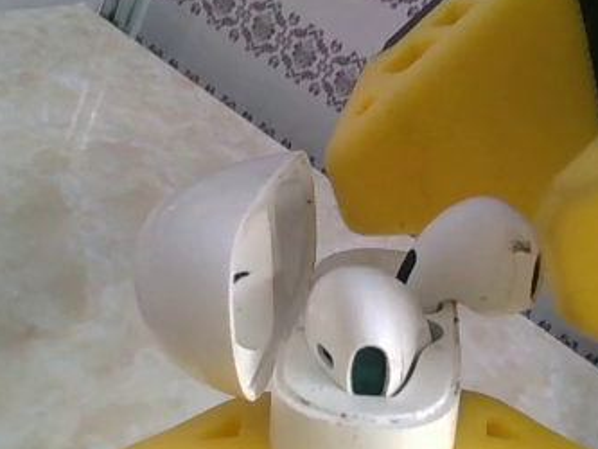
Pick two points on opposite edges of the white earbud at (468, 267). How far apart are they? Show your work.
Actual size ≈ 1.4 cm
Endpoints: (468, 200), (468, 308)
Size in pixels = 308 - 200 = 108 px
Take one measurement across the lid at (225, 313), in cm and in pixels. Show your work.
Actual size ≈ 2.6 cm
Endpoints: (225, 169), (225, 392)
Size in pixels = 392 - 169 = 223 px
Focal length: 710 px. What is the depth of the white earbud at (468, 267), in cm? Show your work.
Distance = focal length × actual size / size in pixels = 710 × 1.4 / 108 = 9.2 cm
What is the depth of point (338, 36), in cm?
78.2
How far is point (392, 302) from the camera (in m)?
0.07
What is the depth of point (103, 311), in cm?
44.8
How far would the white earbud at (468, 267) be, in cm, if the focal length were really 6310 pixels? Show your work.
Distance = focal length × actual size / size in pixels = 6310 × 1.4 / 108 = 81.8 cm
